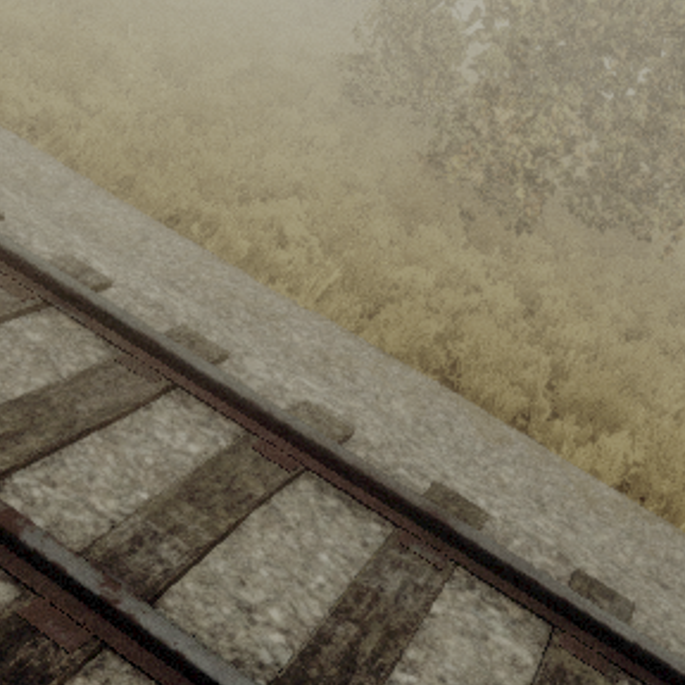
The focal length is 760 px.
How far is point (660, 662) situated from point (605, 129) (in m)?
8.50

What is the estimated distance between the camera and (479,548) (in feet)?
14.2

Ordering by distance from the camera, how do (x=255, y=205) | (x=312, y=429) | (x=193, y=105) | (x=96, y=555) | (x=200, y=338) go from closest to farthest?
(x=96, y=555), (x=312, y=429), (x=200, y=338), (x=255, y=205), (x=193, y=105)

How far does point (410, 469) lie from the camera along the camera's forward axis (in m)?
5.07

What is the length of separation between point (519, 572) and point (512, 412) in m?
2.85

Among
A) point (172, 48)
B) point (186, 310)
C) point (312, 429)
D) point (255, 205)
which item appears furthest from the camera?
point (172, 48)

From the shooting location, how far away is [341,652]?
146 inches

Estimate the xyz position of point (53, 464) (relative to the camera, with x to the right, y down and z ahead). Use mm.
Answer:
(-1426, 609, 4302)

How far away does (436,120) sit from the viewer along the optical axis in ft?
35.9

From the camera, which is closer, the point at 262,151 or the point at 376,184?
the point at 262,151

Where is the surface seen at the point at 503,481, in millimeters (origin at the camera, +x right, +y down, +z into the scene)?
(1192, 1007, 5504)

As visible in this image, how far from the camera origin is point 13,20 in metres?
10.7

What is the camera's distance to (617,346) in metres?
8.78

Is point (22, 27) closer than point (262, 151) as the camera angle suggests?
No

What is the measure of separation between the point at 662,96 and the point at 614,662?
29.2 feet

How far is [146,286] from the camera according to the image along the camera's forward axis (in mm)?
6016

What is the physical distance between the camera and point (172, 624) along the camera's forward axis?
3.42 meters

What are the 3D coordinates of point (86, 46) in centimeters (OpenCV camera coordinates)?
(-333, -401, 1082)

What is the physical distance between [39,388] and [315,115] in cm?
920

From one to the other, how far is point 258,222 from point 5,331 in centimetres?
319

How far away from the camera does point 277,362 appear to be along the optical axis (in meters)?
5.70

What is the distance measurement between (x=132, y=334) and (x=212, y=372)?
0.63 meters

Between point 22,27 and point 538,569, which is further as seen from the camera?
point 22,27
